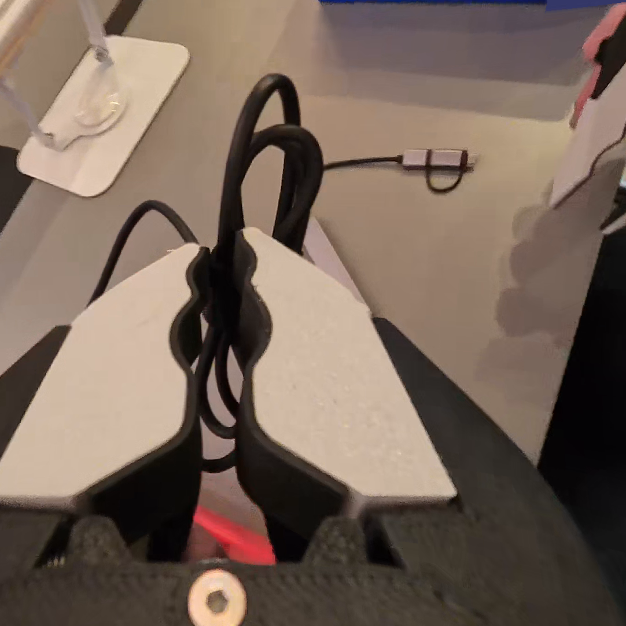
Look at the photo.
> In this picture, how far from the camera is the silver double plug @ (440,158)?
The z-distance from the camera to the silver double plug @ (440,158) is 41.8 centimetres.
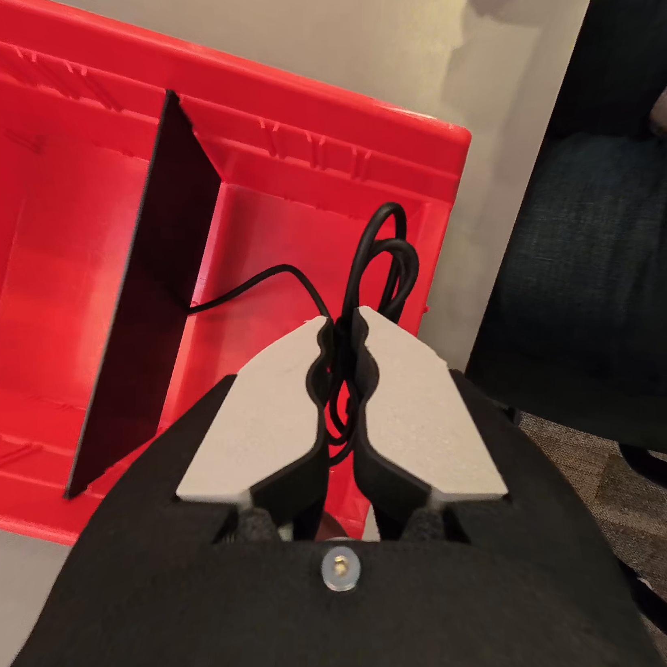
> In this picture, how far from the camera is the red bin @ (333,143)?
The z-distance from the camera to the red bin @ (333,143) is 16.0 centimetres.
